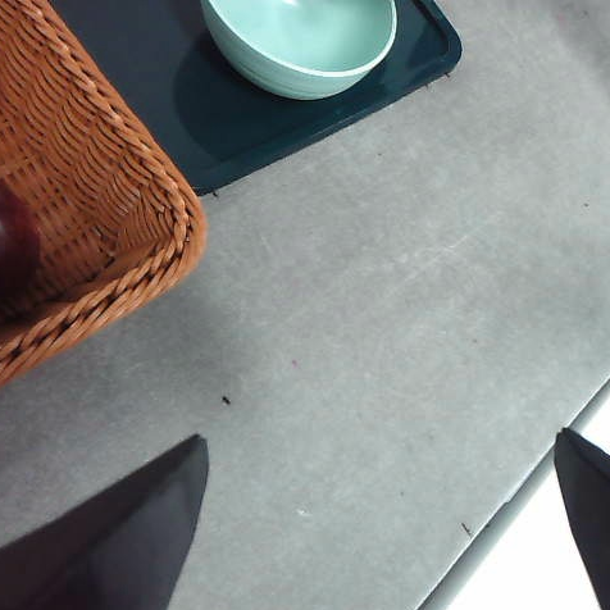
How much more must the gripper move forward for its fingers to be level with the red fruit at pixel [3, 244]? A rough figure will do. The forward offset of the red fruit at pixel [3, 244] from the gripper's fingertips along the tool axis is 0.13 metres.
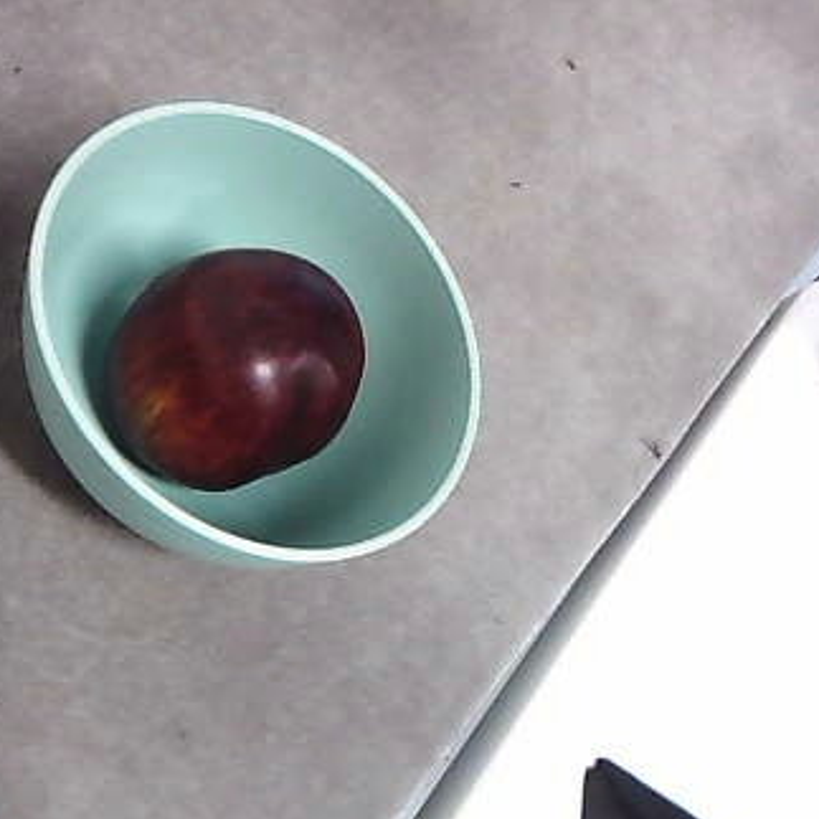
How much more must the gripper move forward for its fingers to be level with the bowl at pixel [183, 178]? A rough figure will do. The forward offset of the bowl at pixel [183, 178] from the gripper's fingertips along the tool axis is 0.22 metres.
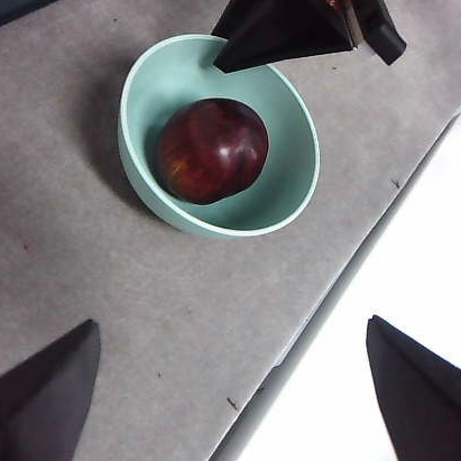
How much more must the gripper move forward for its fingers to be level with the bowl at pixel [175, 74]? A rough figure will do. The forward offset of the bowl at pixel [175, 74] from the gripper's fingertips along the tool axis is 0.21 metres.
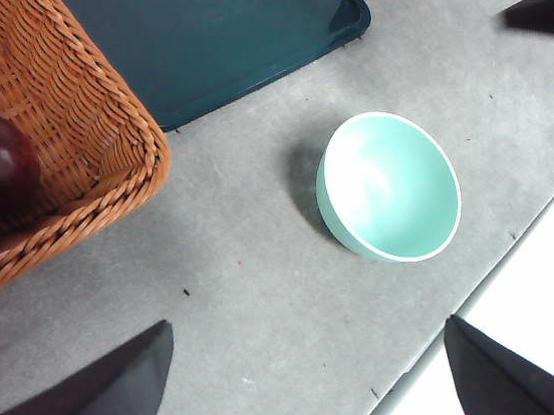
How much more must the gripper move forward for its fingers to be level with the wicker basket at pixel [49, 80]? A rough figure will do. The forward offset of the wicker basket at pixel [49, 80] from the gripper's fingertips along the tool axis is 0.20 metres.
